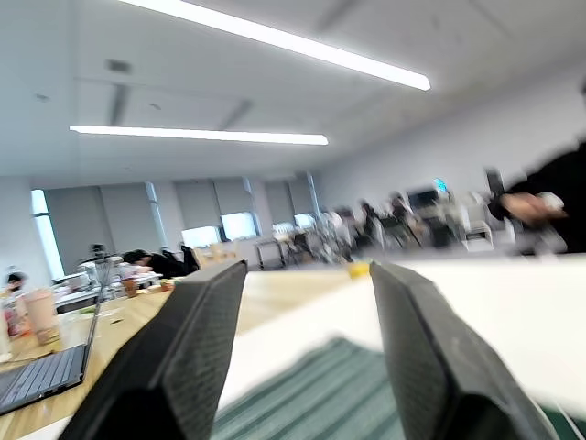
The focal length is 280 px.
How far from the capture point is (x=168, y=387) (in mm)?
56

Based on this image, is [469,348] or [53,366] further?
[53,366]

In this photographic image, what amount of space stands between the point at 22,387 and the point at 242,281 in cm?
68.2

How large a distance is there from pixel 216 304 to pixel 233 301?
11 millimetres

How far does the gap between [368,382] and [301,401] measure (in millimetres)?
74

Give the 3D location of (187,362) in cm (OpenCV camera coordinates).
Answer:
(-2.5, 2.7, 6.2)

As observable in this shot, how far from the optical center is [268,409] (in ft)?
0.957

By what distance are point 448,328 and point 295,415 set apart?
0.875 feet

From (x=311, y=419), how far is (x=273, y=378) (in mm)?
95

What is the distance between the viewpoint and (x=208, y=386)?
0.223ft

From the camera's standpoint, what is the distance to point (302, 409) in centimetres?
28.1

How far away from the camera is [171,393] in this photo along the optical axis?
57 millimetres

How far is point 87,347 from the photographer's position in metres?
0.649

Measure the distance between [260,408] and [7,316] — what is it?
44.68 inches

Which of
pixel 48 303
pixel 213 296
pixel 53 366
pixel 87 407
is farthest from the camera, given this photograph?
pixel 48 303

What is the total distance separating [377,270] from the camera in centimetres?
8.9

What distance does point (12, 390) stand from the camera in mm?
490

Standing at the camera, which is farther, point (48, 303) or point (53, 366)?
point (48, 303)

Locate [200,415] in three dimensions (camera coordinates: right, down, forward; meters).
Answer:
(-0.023, 0.041, 0.065)

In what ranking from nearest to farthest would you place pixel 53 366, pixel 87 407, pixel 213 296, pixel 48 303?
pixel 87 407, pixel 213 296, pixel 53 366, pixel 48 303

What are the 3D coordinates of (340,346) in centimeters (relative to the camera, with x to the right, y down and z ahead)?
(5.8, 15.2, 39.3)

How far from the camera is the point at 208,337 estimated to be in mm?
69
